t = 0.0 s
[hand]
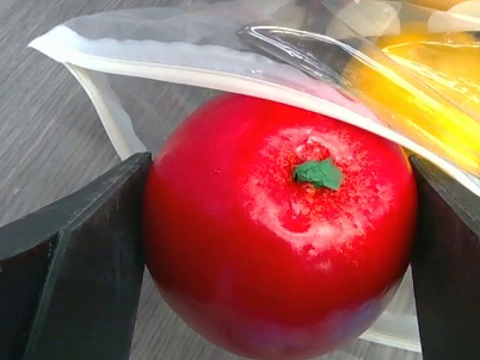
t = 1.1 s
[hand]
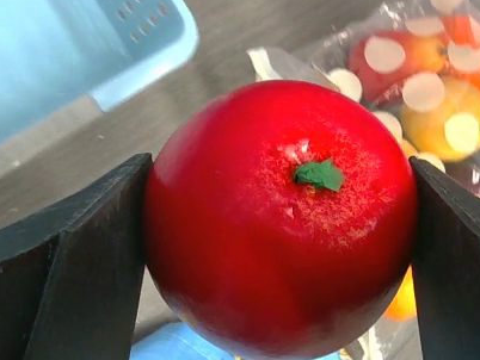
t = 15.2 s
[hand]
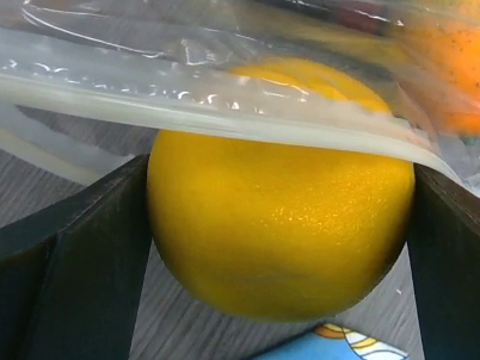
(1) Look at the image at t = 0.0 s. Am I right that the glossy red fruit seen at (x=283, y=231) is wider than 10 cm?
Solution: No.
